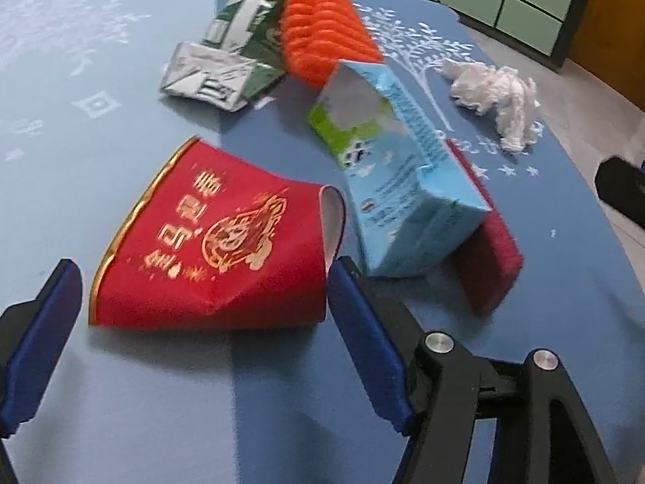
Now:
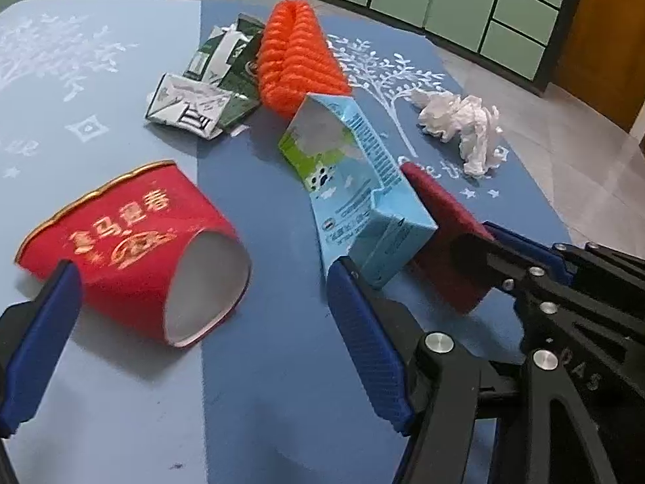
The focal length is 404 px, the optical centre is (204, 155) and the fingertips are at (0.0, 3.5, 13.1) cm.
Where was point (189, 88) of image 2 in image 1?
[208, 57]
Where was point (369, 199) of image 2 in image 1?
[414, 177]
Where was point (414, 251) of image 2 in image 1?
[466, 235]
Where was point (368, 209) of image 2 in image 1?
[414, 188]
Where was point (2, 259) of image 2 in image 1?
[6, 250]
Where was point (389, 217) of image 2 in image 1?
[440, 197]
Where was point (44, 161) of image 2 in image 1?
[51, 141]
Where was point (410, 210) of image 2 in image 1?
[460, 190]
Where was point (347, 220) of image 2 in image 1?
[388, 201]
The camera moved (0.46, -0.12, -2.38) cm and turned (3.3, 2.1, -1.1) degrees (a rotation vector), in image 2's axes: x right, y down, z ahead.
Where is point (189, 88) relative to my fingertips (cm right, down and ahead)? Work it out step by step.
Match in image 1: (208, 57)
Lens distortion: small
Corrected for the turn = (208, 57) rotated by (-3.3, -2.1, 1.1) degrees = (195, 81)
Disparity in y = 81 - 88 = -7 px, too small to triangulate
Depth by eye ≈ 27.1 cm
Right of the camera = (x - centre x) * depth / focal length = (189 - 204) * 27.1 / 404 = -1.0 cm
Down from the camera = (y - centre y) * depth / focal length = (88 - 155) * 27.1 / 404 = -4.5 cm
Offset = (right, down, depth) - fingertips = (-1.0, -4.5, 27.1) - (0.0, 3.5, 13.1) = (-1.0, -8.0, 14.0) cm
Is that point where the fingertips would close? no
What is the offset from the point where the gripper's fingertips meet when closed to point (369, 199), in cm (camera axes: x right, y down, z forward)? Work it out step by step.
Match in image 1: (414, 177)
Lens distortion: too large to triangulate
Depth by eye ≈ 17.7 cm
Right of the camera ≈ 7.7 cm
Down from the camera ≈ 2.1 cm
Offset = (right, down, depth) - fingertips = (7.7, 2.1, 17.7) - (0.0, 3.5, 13.1) = (7.7, -1.4, 4.6) cm
Is that point where the fingertips would close? no
